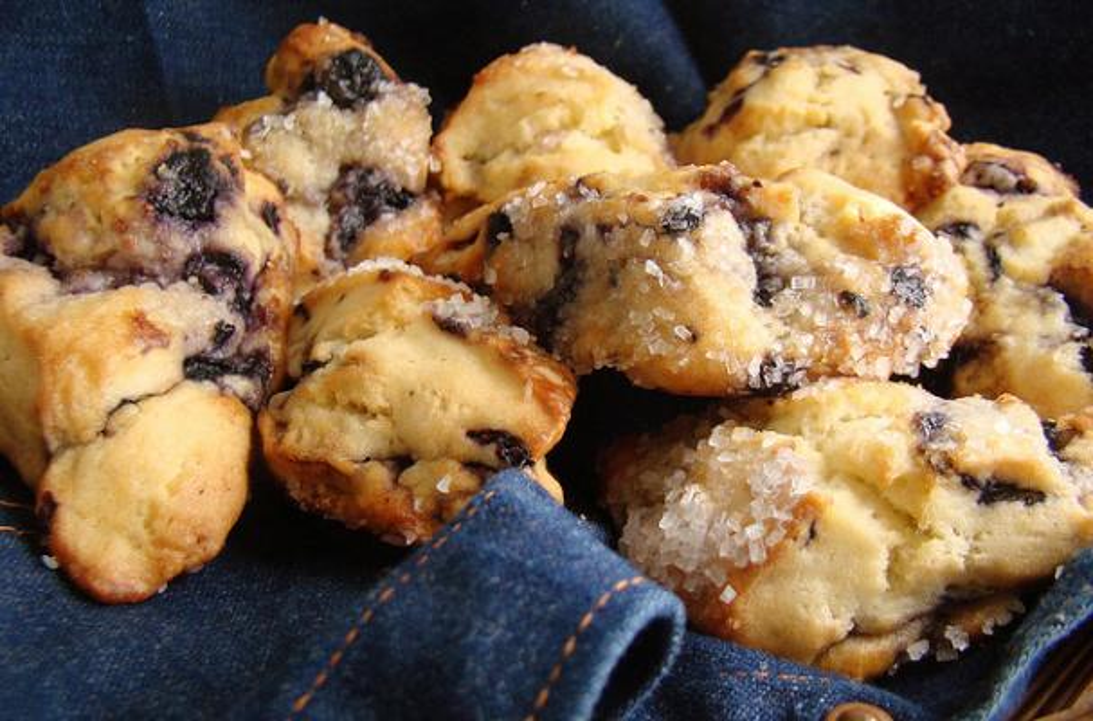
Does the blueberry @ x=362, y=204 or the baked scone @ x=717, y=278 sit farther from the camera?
blueberry
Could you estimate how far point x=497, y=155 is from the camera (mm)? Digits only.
330
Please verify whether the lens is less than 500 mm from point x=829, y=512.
yep
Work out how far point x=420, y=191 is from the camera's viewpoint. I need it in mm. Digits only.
327
